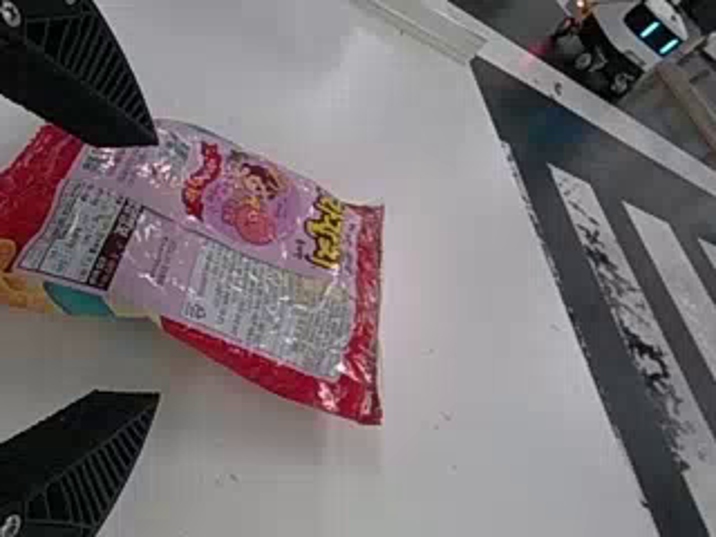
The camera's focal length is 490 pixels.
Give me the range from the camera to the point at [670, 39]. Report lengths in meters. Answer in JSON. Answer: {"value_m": 3.95}
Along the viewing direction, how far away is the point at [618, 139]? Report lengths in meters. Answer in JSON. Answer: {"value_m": 3.87}
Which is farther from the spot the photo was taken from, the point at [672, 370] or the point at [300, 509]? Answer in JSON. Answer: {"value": "point at [672, 370]"}
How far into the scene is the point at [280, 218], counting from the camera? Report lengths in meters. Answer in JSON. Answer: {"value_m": 0.30}
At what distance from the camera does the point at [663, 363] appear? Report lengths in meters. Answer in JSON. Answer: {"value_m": 2.34}
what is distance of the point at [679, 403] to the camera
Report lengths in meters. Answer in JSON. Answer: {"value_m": 2.21}
